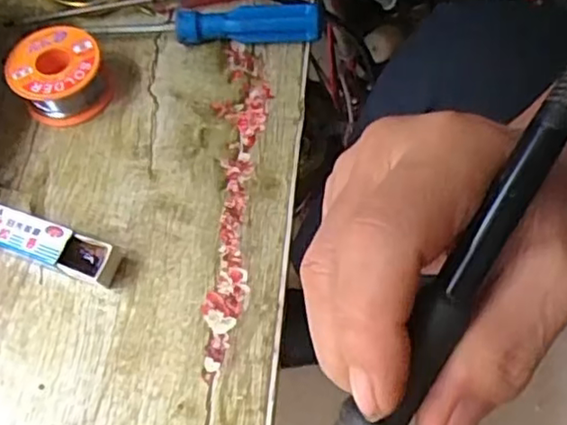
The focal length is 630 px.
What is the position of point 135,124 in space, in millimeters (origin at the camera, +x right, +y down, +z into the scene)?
(-89, -53, 381)

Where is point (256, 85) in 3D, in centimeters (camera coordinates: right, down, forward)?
(-1.6, -7.9, 38.8)

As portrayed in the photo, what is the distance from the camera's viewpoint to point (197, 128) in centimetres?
37.6

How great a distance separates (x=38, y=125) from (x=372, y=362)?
0.291 m

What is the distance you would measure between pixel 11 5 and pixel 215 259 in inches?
9.65

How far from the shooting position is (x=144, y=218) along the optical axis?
0.351m

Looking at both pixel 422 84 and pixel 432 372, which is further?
pixel 422 84

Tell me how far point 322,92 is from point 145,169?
0.410 metres

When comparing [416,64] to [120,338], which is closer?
[120,338]

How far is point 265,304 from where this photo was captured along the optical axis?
32.5cm

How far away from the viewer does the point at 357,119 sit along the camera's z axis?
78.3 centimetres

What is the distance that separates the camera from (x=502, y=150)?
18.5cm

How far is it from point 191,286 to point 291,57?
161mm

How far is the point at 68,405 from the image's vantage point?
1.009 ft

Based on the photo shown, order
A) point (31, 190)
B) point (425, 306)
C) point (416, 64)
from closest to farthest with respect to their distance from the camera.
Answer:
point (425, 306) → point (31, 190) → point (416, 64)

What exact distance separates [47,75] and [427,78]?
51.2 cm

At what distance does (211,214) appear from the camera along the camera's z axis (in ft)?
1.148

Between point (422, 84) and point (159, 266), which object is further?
point (422, 84)

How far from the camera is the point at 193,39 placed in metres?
0.399

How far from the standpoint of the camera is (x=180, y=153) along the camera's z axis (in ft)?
1.214

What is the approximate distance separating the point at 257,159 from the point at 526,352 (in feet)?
0.705

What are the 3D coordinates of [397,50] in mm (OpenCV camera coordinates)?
(133, -189, 727)

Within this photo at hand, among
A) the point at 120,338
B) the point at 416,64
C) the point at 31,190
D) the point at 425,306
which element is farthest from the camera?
the point at 416,64
